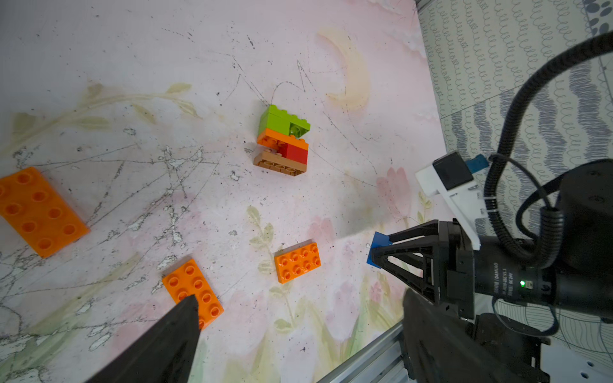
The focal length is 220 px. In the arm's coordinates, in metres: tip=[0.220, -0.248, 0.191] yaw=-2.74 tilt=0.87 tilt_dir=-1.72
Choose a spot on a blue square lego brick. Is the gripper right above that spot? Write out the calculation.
Blue square lego brick: pixel (380, 240)
Spot straight below the gripper: (217, 268)
Error right in the picture: about 0.193 m
Error up in the picture: about 0.030 m
Picture right, in the arm's axes = (cos(yaw), sin(yaw)) = (cos(-2.74), sin(-2.74)) = (-0.920, -0.391)
Picture up, in the arm's axes = (-sin(yaw), cos(yaw)) = (0.391, -0.920)
Move = error right * picture right + error up * picture up = 0.193 * (-0.920, -0.391) + 0.030 * (0.391, -0.920) = (-0.166, -0.103) m
Target = tip + move = (0.220, -0.248) + (-0.166, -0.103) = (0.054, -0.351) m
Distance to move = sqrt((-0.166)^2 + (-0.103)^2) = 0.195 m
Lined up (within 0.02 m)? 0.195 >= 0.02, so no
